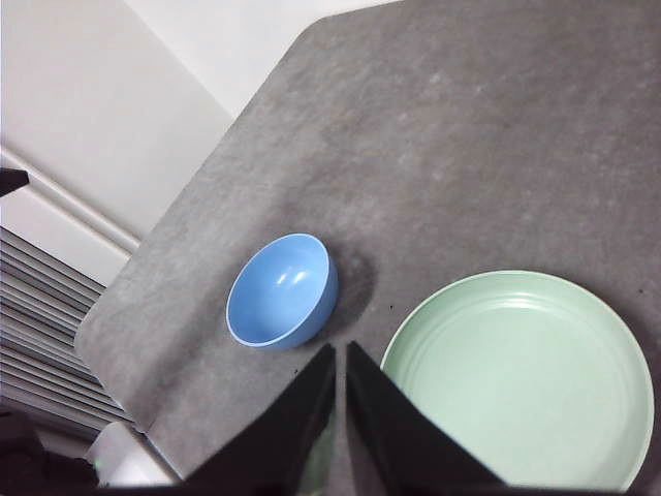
Counting pixel columns from the left edge, does the green plate at pixel (x=512, y=359) come before the middle column? Format: JSON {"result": "no"}
If the image centre were the origin and the x-axis pointed left, would the green plate at pixel (x=512, y=359)'s x value be positive or negative? Format: JSON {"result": "negative"}
